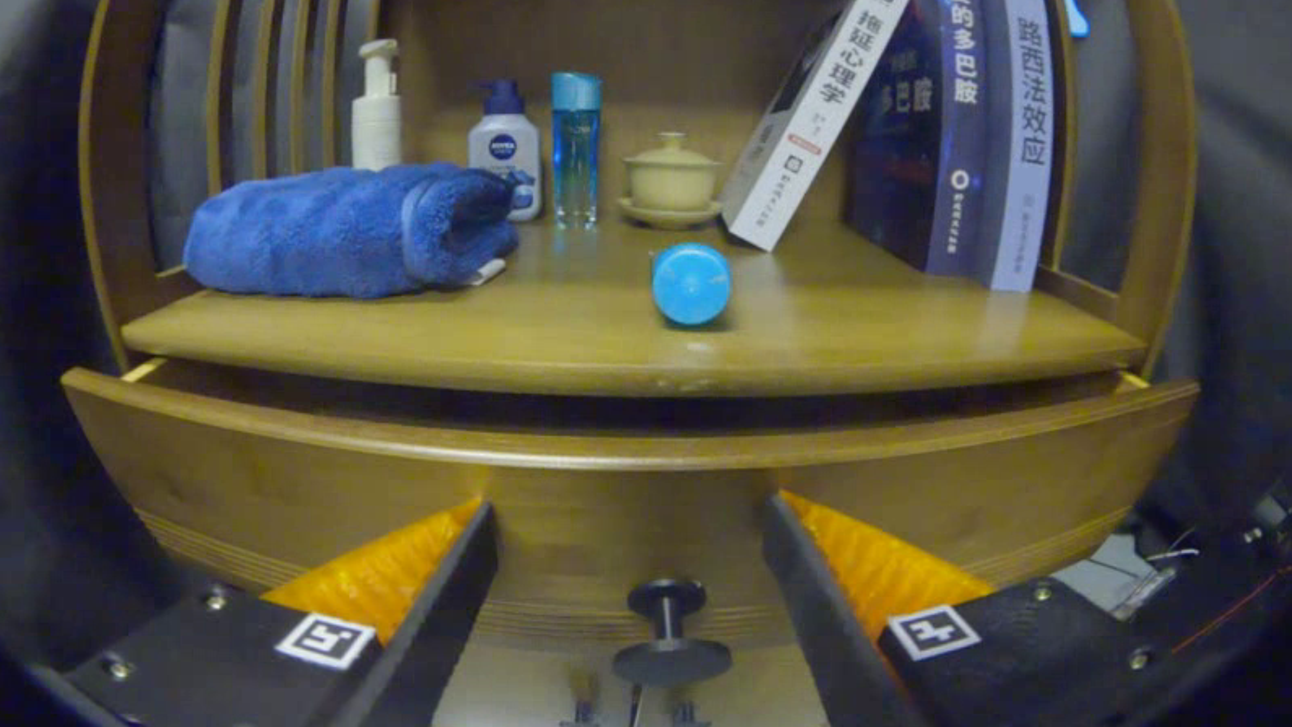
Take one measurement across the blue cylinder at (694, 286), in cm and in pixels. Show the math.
Physical span ≈ 3.2 cm
Endpoints: (652, 286), (732, 286)
Span in the image = 732 - 652 = 80 px
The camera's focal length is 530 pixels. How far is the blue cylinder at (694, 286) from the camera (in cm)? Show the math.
Depth = focal length × physical span / span in the image = 530 × 3.2 / 80 = 21.2 cm
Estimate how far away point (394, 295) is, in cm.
24.5
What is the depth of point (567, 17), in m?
0.436
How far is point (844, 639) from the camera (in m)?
0.074
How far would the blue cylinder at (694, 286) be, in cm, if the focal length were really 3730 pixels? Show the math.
Depth = focal length × physical span / span in the image = 3730 × 3.2 / 80 = 149.2 cm
